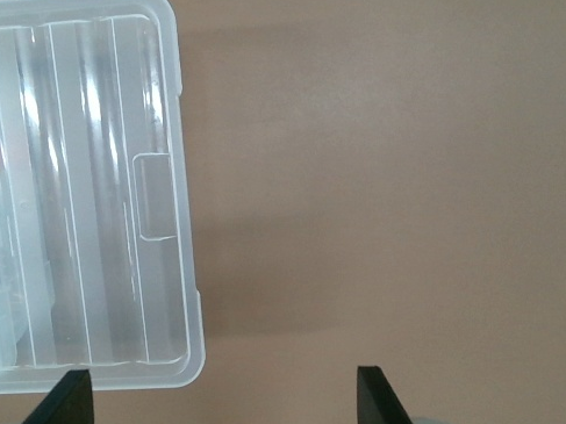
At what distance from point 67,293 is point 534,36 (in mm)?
672

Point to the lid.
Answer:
[31,199]

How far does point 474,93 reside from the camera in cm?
59.9

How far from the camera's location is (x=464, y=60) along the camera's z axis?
0.59 meters

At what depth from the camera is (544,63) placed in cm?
59.6

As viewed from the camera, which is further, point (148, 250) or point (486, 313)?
point (486, 313)

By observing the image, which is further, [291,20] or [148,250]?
[291,20]

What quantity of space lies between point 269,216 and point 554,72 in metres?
0.41

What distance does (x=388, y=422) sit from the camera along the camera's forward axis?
0.382 feet

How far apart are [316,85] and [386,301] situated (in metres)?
0.31

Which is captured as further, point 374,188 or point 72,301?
point 374,188

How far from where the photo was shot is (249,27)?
58.3 centimetres

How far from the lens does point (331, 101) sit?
59.7 centimetres

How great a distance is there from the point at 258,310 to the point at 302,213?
0.15m

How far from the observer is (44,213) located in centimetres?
52.4

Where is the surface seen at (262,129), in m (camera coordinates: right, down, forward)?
(-0.029, -0.110, 0.599)

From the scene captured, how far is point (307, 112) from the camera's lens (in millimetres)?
598

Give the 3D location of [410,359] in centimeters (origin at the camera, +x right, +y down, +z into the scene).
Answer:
(17.7, 20.6, 63.6)
